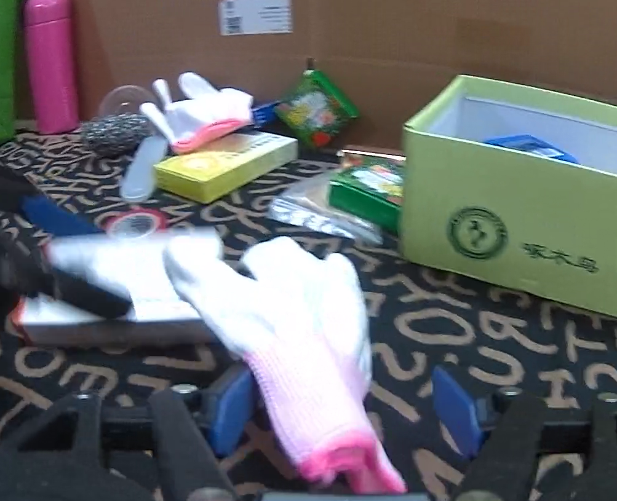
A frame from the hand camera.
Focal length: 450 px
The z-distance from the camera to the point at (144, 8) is 454 mm.
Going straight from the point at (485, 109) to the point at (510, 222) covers 158 mm.
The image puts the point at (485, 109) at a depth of 348 mm.
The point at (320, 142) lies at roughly 446 mm from the camera.
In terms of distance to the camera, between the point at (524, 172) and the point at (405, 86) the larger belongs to the point at (405, 86).
